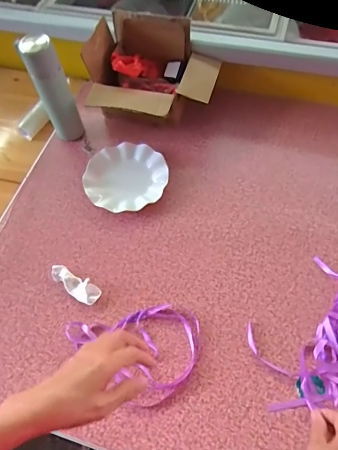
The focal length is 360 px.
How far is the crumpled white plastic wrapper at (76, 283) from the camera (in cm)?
68.6
